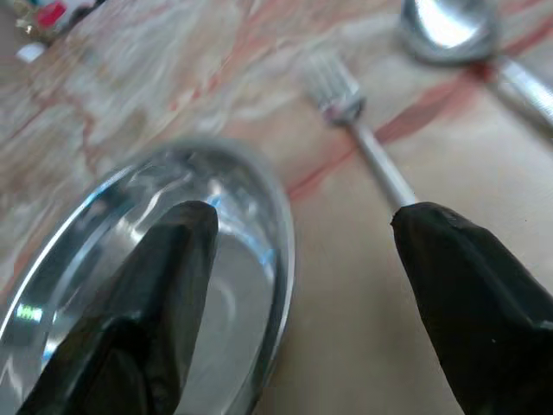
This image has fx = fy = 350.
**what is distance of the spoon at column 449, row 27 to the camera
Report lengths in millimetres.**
About 164 millimetres

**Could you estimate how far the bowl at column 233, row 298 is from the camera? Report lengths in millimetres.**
About 149 millimetres

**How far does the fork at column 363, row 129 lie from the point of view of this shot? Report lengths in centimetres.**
About 17.0 centimetres

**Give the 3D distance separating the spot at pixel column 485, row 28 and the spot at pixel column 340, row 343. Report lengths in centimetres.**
About 15.7 centimetres

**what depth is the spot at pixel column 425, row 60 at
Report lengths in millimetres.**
About 172 millimetres

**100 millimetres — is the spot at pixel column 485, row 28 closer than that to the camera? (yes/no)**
No

